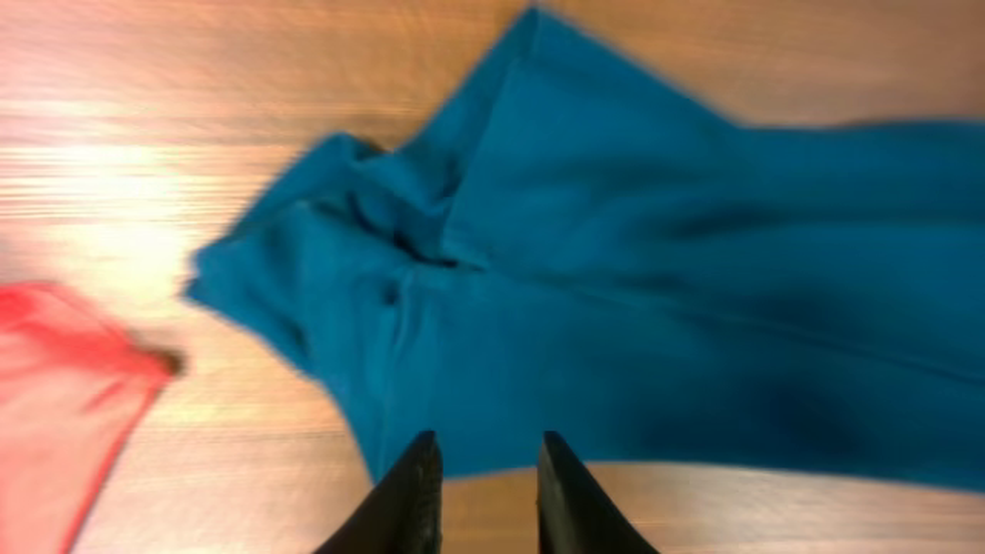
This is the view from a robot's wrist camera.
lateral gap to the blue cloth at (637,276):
right 78 millimeters
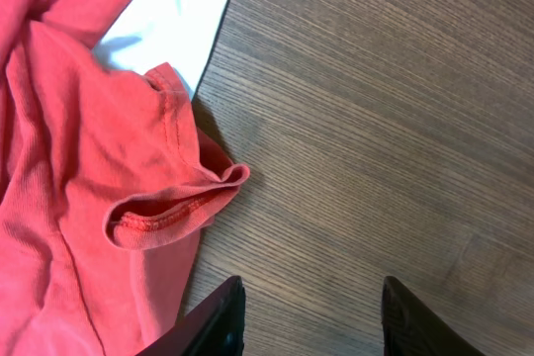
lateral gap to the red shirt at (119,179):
left 110 millimeters
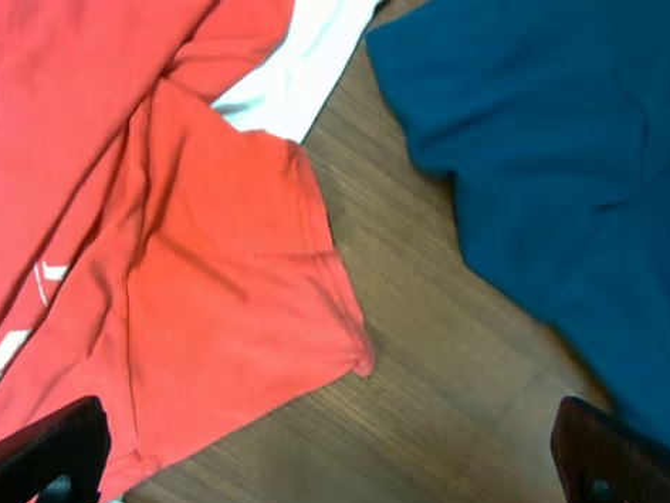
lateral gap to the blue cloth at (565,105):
right 138 millimeters
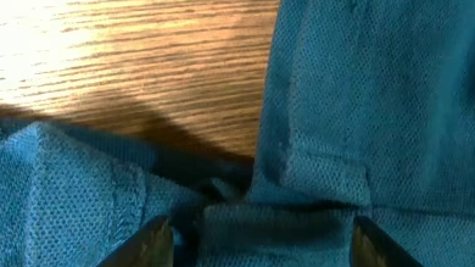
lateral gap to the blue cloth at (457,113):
right 62 millimeters
